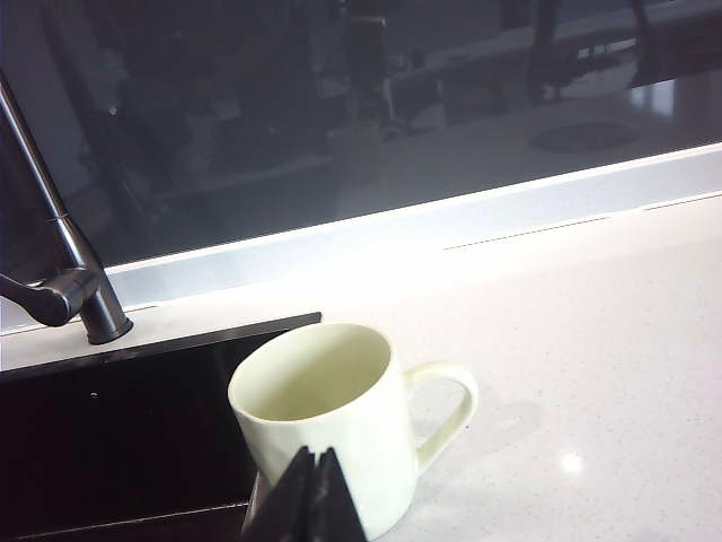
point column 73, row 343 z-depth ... 57.0 centimetres.
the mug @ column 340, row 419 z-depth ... 23.0 centimetres.
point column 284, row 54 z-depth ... 53.4 centimetres.
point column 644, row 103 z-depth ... 55.9 centimetres.
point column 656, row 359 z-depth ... 35.1 centimetres.
